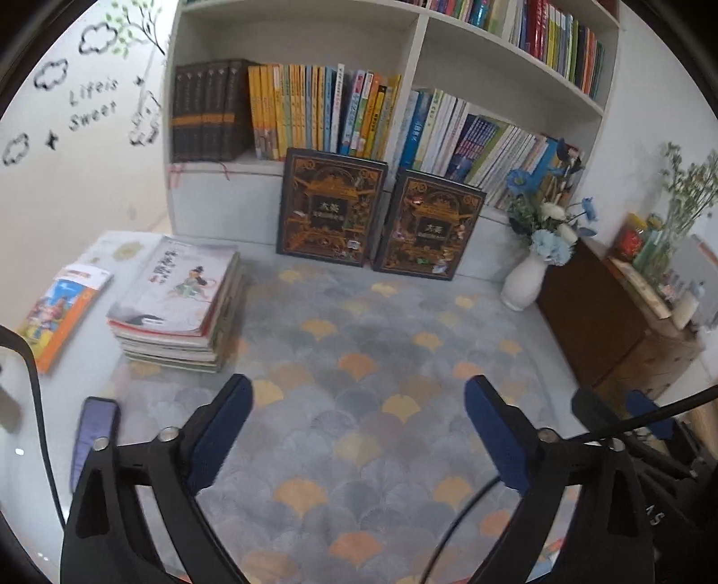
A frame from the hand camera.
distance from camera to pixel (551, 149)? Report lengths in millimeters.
476 mm
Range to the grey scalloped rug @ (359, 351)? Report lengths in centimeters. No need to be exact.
43 cm
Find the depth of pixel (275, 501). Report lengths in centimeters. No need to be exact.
24 cm
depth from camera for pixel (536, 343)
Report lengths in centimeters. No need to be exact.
54 cm
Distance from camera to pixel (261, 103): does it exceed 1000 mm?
no
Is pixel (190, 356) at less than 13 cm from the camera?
no
